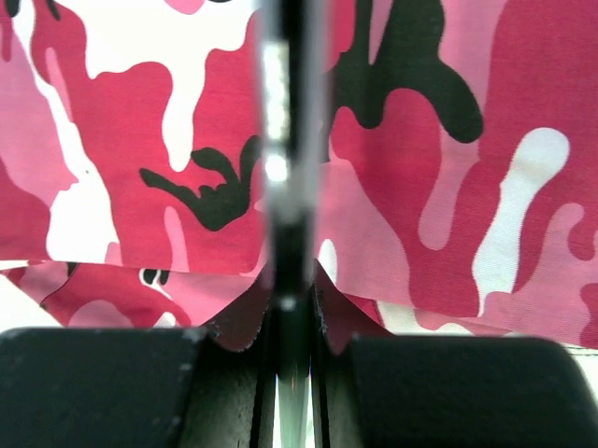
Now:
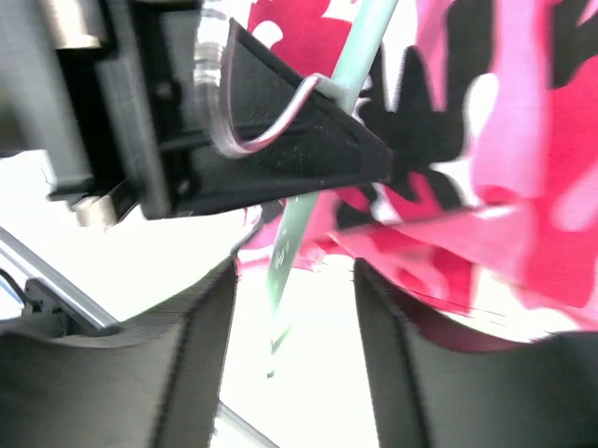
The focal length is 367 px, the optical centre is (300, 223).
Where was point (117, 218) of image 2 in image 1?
moved
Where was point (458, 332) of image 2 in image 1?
on the gripper
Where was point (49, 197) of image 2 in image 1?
out of view
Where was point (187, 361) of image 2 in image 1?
on the gripper
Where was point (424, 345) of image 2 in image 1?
on the gripper
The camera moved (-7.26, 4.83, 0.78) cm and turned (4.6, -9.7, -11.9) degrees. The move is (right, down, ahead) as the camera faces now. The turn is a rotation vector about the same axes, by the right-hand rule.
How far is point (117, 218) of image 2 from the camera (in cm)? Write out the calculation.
Match in image 1: it moved, so can't triangulate
Estimated depth ≈ 10.5 cm
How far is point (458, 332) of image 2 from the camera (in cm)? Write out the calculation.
Match in image 1: it moves with the camera, so can't triangulate
Estimated depth ≈ 7.7 cm
